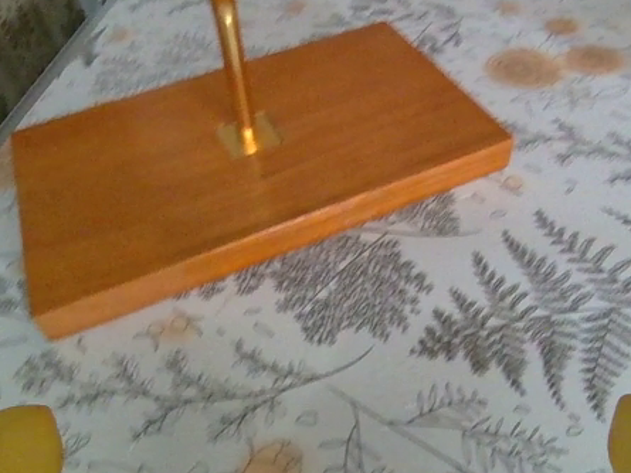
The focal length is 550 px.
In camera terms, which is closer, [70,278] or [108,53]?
[70,278]

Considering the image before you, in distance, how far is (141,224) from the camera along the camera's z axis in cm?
22.8

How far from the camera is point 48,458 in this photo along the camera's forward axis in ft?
0.309

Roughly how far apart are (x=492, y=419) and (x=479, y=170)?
114 millimetres

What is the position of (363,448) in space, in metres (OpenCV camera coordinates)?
(0.016, 0.069, 0.181)

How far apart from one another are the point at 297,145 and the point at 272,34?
0.133 metres

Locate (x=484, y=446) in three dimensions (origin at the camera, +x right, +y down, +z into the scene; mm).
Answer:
(54, 68, 178)

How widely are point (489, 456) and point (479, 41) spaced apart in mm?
245

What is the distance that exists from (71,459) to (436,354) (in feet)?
0.426

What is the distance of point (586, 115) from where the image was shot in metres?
0.279

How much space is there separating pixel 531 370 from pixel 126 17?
341 millimetres

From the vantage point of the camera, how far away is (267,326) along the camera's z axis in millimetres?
213

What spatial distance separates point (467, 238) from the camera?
23.3 cm

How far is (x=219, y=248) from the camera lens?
0.217 m

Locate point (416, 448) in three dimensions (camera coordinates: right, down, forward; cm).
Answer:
(3.3, 6.9, 18.0)

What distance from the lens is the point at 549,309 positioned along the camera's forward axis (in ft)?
0.683

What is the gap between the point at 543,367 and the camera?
0.194 meters

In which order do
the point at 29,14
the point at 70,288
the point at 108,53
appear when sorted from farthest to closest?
the point at 29,14, the point at 108,53, the point at 70,288

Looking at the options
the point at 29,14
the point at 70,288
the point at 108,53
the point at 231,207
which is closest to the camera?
the point at 70,288

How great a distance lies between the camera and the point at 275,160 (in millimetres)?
247

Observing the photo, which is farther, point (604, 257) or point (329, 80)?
point (329, 80)

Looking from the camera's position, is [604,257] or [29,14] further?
[29,14]

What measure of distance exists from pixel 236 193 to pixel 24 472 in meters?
0.159
